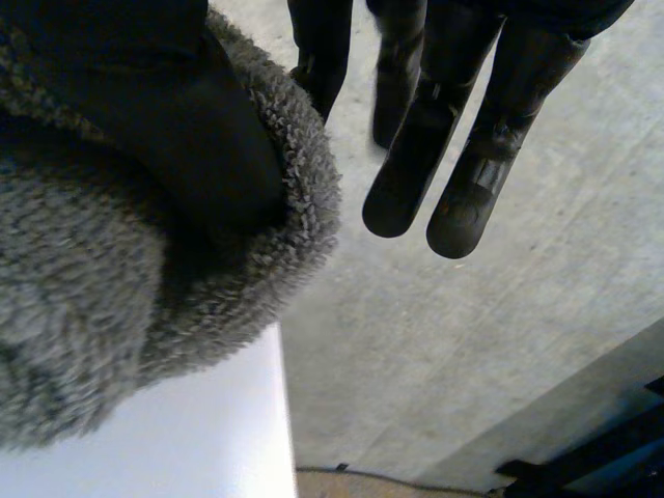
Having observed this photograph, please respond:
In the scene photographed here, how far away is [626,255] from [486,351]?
1.024 ft

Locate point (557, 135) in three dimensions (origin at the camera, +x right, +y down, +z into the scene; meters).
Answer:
(0.340, -0.163, 0.601)

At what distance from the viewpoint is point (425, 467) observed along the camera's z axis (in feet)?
3.348

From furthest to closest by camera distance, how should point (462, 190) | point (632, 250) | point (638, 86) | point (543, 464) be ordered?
point (543, 464)
point (632, 250)
point (638, 86)
point (462, 190)

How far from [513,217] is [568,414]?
2.111ft

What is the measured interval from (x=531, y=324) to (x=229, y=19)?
2.440ft

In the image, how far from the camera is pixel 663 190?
685 millimetres

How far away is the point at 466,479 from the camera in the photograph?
1.087 metres

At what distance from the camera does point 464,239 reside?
0.118 m

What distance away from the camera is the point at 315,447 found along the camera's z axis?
90.1 cm

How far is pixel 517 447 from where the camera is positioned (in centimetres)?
104.2

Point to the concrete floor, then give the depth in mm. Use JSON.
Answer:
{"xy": [466, 342], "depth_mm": 801}

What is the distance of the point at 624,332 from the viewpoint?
0.866 m

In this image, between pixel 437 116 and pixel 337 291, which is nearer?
pixel 437 116

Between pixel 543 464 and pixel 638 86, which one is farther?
pixel 543 464

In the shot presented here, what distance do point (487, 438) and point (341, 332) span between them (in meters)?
0.551

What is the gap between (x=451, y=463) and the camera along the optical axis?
1.030 meters

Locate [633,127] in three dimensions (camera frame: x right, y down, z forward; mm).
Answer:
(462, -180, 613)
